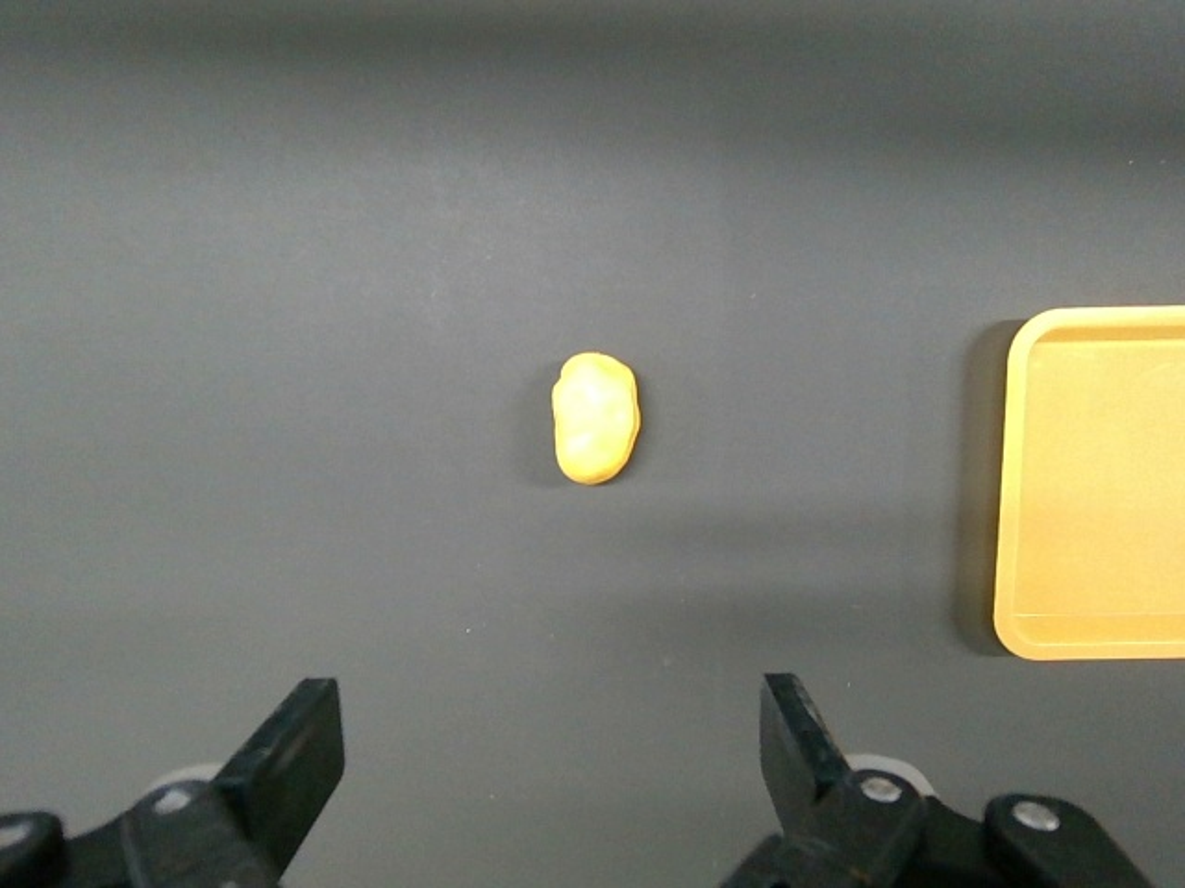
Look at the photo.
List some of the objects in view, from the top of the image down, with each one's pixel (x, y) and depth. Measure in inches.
yellow lump: [595, 400], 19.5 in
yellow plastic tray: [1091, 535], 21.5 in

